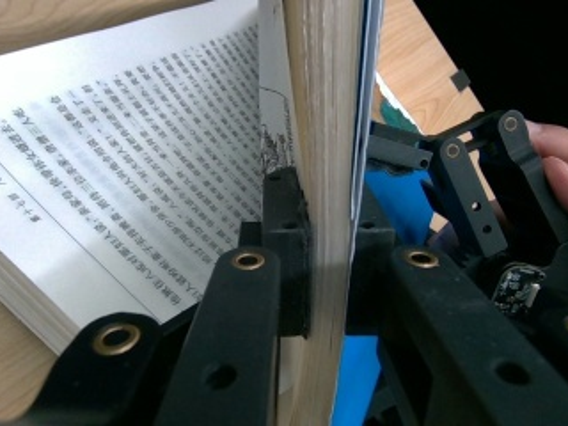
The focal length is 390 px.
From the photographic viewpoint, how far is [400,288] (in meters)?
0.072

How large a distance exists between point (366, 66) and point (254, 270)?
45mm

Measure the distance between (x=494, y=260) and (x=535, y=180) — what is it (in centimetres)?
3.3

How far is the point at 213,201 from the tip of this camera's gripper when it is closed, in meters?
0.092

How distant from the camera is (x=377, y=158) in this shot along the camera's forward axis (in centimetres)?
13.7

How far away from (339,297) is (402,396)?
0.074ft

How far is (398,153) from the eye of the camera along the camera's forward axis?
0.445 feet

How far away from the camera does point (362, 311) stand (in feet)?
0.287

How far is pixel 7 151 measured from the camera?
5.73 inches

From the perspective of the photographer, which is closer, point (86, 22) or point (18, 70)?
point (18, 70)

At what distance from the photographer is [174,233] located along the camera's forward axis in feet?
0.568

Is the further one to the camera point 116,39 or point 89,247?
point 116,39

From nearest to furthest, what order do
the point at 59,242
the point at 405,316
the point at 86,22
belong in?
1. the point at 405,316
2. the point at 59,242
3. the point at 86,22

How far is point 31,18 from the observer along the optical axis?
0.550 ft

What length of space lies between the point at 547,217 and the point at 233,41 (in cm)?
19.4

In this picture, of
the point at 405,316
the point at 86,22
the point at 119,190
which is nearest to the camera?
the point at 405,316

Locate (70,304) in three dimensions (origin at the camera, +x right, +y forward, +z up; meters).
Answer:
(-0.077, 0.138, -0.033)

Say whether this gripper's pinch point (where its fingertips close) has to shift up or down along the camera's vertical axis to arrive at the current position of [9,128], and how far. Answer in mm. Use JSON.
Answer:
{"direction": "up", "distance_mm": 28}

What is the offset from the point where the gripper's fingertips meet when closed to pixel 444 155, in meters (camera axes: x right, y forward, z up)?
(0.052, 0.028, 0.016)

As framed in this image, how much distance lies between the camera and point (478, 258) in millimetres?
146

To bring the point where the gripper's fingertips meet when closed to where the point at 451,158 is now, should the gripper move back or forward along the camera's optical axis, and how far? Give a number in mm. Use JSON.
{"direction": "forward", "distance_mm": 29}

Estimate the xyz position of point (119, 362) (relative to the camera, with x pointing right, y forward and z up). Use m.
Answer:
(-0.024, 0.056, -0.022)

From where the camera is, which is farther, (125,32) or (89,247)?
(125,32)

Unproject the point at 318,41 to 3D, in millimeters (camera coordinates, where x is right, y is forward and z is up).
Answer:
(7, 76, 34)

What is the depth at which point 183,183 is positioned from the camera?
0.604 ft

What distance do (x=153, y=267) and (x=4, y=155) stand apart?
7.0cm
